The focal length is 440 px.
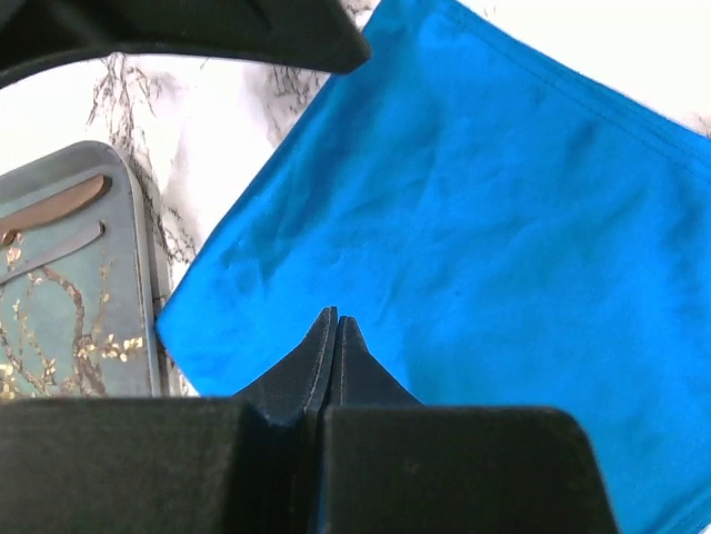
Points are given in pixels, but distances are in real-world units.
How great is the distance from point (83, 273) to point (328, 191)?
0.180 metres

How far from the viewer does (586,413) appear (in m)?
0.176

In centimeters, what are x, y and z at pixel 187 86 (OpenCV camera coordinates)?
(-10.8, -11.7, 27.2)

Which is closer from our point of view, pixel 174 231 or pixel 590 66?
pixel 590 66

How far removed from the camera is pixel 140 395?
0.846 ft

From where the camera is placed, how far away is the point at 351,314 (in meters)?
0.214

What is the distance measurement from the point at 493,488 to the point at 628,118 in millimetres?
199

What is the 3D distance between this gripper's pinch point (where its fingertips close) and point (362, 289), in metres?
0.066

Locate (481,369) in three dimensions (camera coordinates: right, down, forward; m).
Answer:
(0.054, 0.043, 0.192)

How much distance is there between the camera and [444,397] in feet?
0.643

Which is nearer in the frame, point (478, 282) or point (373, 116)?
point (478, 282)

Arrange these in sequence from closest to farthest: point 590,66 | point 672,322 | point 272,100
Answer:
point 672,322
point 590,66
point 272,100

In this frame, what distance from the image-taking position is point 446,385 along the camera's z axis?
196mm

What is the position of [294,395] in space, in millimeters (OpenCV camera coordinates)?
(-12, 23, 80)

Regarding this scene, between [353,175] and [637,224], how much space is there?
12.7 cm

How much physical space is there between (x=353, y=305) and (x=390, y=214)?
0.048m

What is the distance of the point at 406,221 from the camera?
0.209 metres

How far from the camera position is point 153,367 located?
25.6 centimetres

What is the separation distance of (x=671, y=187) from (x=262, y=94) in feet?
0.685

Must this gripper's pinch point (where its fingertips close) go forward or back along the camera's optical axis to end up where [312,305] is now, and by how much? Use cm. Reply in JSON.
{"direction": "forward", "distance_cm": 7.2}

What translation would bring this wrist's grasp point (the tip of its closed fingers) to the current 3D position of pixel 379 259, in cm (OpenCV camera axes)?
(1.7, -2.5, 6.3)

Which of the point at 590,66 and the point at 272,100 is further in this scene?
the point at 272,100

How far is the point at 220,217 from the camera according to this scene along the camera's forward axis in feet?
0.833

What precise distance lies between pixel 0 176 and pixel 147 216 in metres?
0.125

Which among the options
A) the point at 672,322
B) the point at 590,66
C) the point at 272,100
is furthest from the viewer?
the point at 272,100

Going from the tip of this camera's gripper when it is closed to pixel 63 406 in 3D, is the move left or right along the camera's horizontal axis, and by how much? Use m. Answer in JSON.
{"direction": "left", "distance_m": 0.017}

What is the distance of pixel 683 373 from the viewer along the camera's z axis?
165 mm
